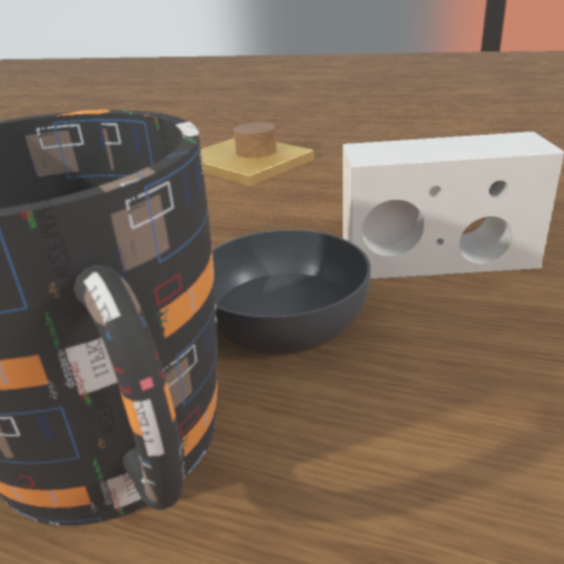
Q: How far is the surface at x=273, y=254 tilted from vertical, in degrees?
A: 17 deg
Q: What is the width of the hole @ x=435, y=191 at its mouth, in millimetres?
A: 6 mm
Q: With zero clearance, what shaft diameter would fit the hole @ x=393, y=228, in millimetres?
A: 32 mm
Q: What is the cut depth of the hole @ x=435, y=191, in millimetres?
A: 4 mm
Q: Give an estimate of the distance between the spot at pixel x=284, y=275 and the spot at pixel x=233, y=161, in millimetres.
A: 196 mm
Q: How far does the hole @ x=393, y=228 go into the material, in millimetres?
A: 13 mm
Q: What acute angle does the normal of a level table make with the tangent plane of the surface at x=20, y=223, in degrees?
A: 0 deg
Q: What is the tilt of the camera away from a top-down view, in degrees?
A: 60 deg
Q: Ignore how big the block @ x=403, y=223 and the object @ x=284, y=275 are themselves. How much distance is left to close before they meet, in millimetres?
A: 5 mm
